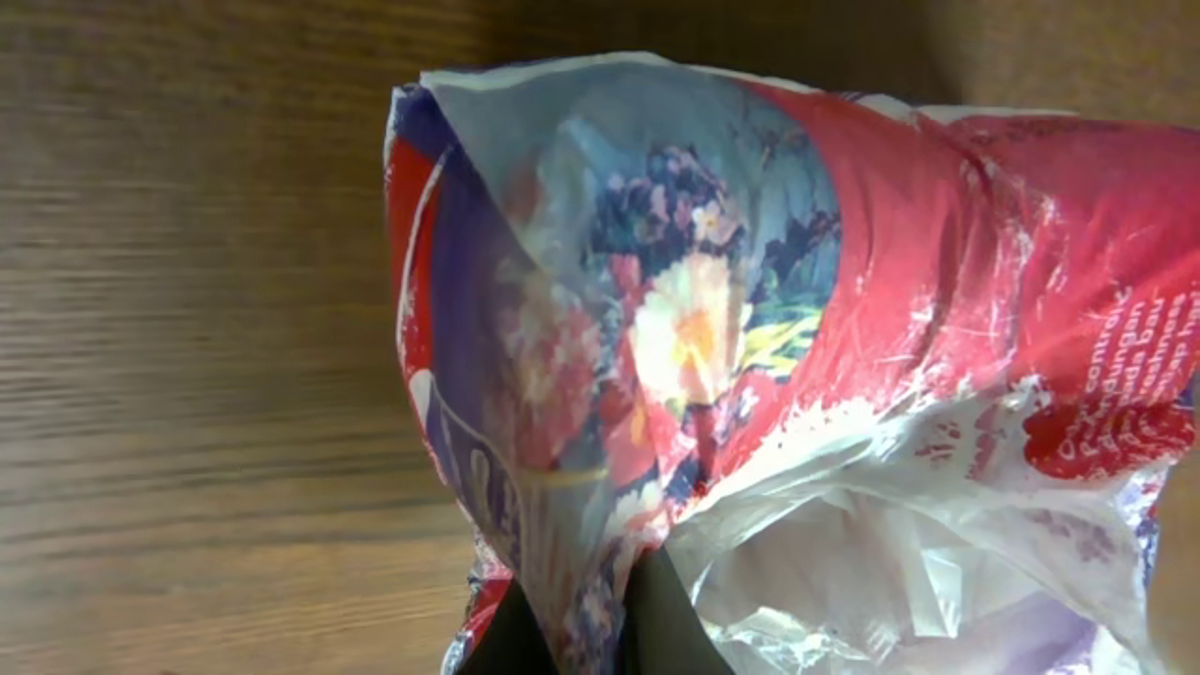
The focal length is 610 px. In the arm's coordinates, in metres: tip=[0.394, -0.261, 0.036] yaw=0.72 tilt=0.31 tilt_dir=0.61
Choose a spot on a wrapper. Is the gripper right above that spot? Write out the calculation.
Wrapper: pixel (713, 357)
Where the gripper would land: (539, 408)
Offset right in the picture: about 0.011 m
Offset up in the picture: about 0.040 m
Picture right, in the arm's axes = (cos(yaw), sin(yaw)) = (cos(0.72), sin(0.72)) = (0.752, 0.659)
Picture up, in the arm's axes = (-sin(yaw), cos(yaw)) = (-0.659, 0.752)
Move = offset right * picture right + offset up * picture up = 0.011 * (0.752, 0.659) + 0.040 * (-0.659, 0.752) = (-0.018, 0.037) m
New position = tip + move = (0.394, -0.261) + (-0.018, 0.037) = (0.376, -0.224) m
Distance to move = sqrt((-0.018)^2 + 0.037^2) = 0.041 m
Lined up (within 0.02 m)? 0.041 >= 0.02, so no
